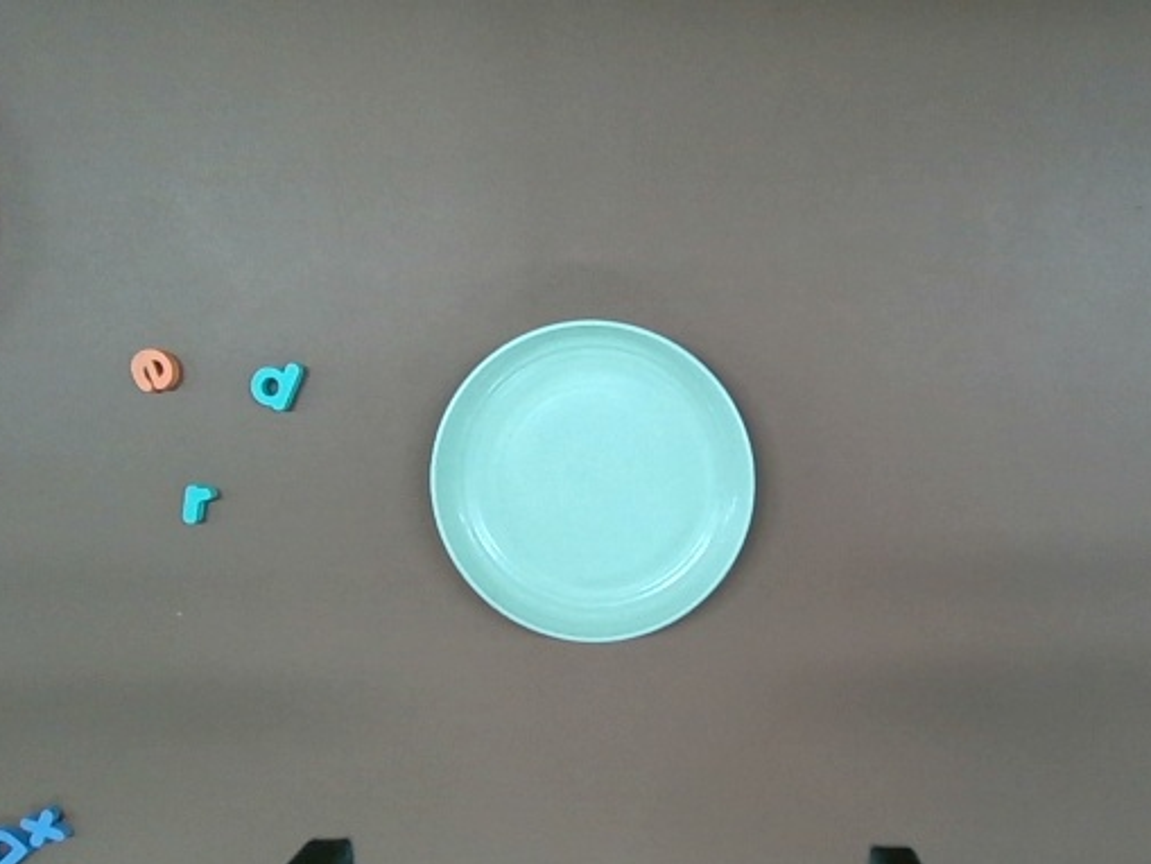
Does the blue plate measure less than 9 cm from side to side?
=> Nope.
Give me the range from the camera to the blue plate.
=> Looks like 55.9 cm.
